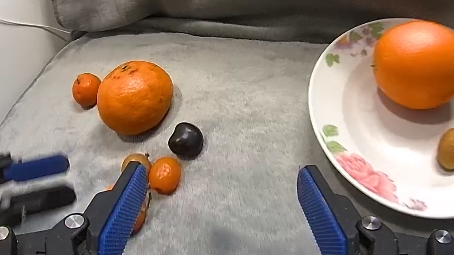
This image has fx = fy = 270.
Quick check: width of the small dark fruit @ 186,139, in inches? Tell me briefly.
In reality, the small dark fruit @ 186,139 is 1.0 in wide.
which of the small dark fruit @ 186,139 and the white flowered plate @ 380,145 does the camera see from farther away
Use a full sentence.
Of the small dark fruit @ 186,139 and the white flowered plate @ 380,145, the one farther from the camera is the small dark fruit.
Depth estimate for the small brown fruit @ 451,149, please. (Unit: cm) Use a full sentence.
The camera is separated from the small brown fruit @ 451,149 by 12.6 cm.
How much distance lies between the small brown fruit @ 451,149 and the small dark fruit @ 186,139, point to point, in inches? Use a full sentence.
A string stretched from the small brown fruit @ 451,149 to the small dark fruit @ 186,139 would measure 7.6 in.
